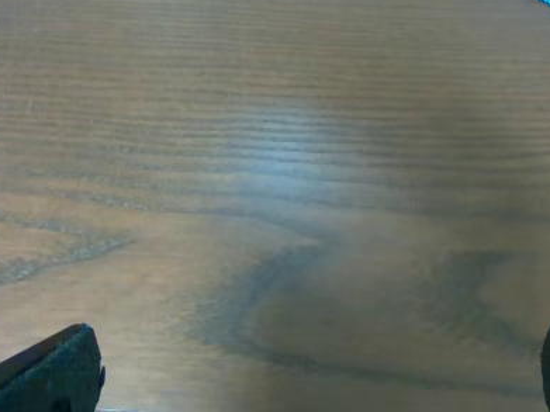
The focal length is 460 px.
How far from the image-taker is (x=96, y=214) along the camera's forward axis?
197mm

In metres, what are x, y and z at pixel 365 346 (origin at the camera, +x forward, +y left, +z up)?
(0.175, -0.035, -0.054)

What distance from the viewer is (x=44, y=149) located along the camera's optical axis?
0.210 meters

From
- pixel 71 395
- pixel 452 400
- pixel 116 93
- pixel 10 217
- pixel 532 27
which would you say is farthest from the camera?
pixel 532 27

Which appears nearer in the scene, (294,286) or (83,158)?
(294,286)

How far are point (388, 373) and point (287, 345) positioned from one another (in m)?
0.040

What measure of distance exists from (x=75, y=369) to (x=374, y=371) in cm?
11.5

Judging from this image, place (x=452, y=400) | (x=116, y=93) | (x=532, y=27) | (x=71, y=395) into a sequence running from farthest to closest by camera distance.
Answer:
(x=532, y=27) > (x=116, y=93) > (x=452, y=400) > (x=71, y=395)

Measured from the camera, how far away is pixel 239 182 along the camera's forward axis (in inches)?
8.01

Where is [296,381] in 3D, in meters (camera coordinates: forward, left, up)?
(0.171, -0.008, -0.065)

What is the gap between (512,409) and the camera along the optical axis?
16.5 cm

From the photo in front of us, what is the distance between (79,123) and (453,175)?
0.174 metres

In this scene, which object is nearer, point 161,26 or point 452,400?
point 452,400

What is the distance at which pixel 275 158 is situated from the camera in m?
0.208

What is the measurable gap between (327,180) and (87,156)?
0.106 meters

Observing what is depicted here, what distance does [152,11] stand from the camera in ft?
0.800

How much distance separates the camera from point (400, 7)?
0.247 metres

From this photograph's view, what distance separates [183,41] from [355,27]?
9.1 centimetres

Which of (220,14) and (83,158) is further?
(220,14)

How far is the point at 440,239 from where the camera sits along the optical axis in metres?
0.192

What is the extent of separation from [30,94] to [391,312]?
0.192m

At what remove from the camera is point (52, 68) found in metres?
0.228

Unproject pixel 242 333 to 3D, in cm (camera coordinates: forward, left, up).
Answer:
(17.8, 1.2, -4.9)
